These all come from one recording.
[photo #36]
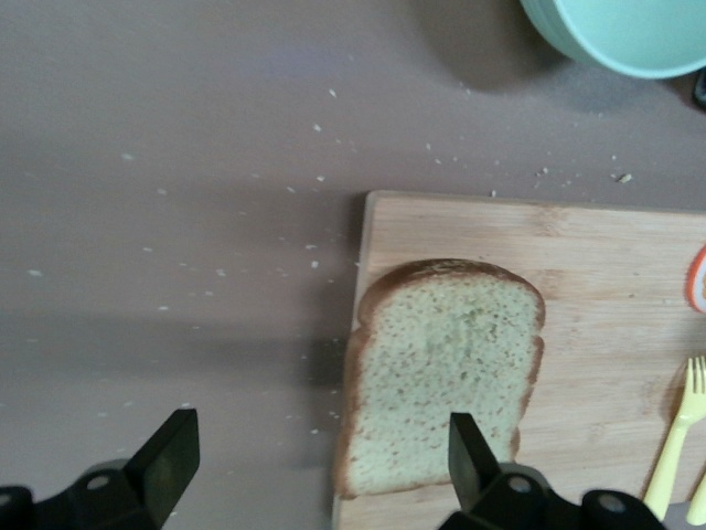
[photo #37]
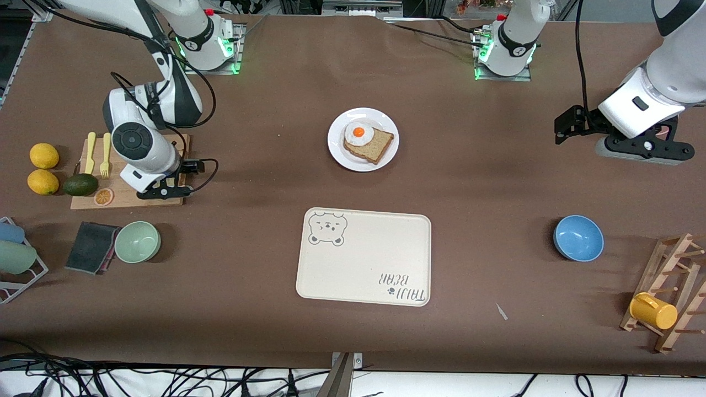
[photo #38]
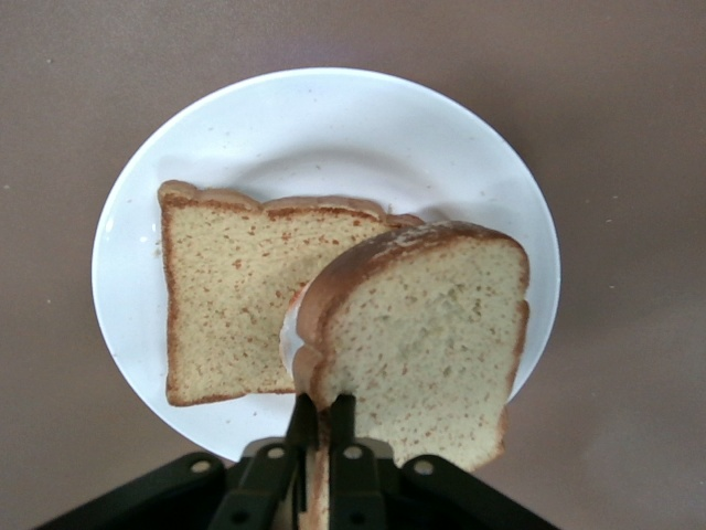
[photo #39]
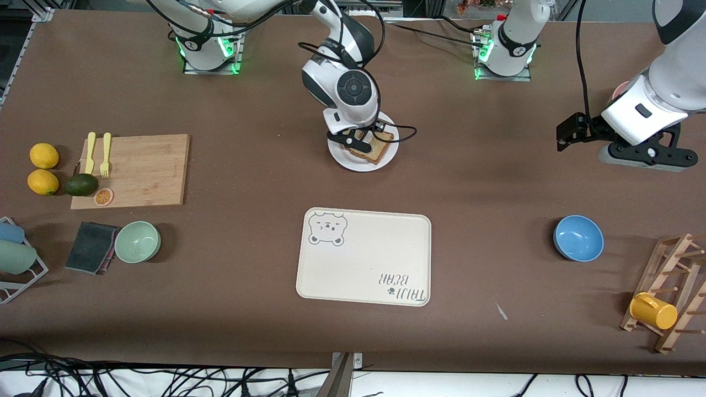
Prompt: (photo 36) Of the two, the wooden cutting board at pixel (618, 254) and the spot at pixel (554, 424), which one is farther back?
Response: spot at pixel (554, 424)

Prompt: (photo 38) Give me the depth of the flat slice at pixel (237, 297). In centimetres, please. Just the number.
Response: 20.1

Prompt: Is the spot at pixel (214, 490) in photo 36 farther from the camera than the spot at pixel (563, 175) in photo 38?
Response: yes

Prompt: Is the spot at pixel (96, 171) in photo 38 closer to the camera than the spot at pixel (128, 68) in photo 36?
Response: no

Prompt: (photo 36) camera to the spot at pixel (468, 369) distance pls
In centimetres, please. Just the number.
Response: 23.0

